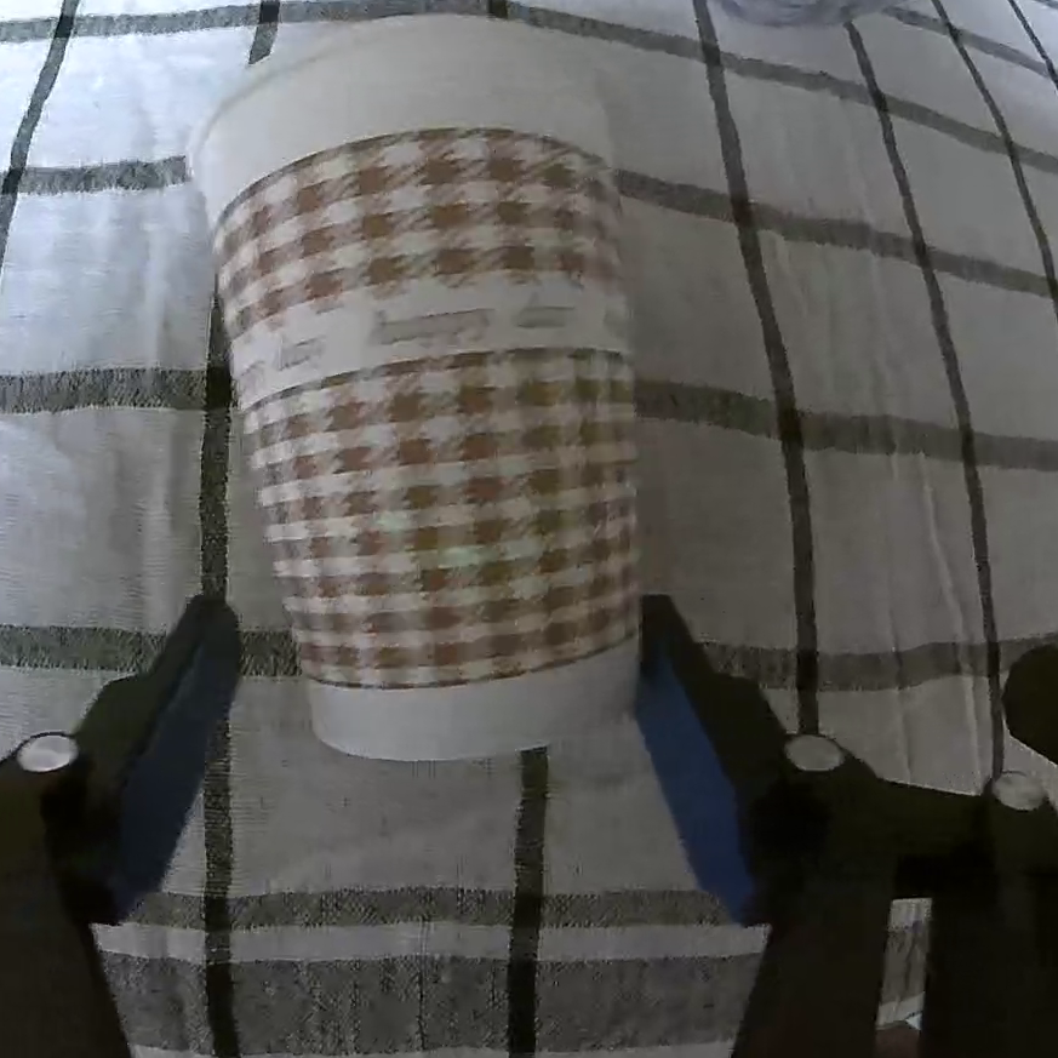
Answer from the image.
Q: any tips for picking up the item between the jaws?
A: Grip lightly so it doesn't crush.
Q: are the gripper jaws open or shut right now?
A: The jaws are open, one on each side of the cup.
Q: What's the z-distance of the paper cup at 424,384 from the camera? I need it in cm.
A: 8.8
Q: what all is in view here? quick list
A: A checked paper cup, a striped cloth, the gripper's fingers and part of a clear item at the top edge.
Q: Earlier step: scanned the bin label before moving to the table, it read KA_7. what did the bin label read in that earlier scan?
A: KA_7
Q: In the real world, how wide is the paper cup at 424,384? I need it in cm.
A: 5.5
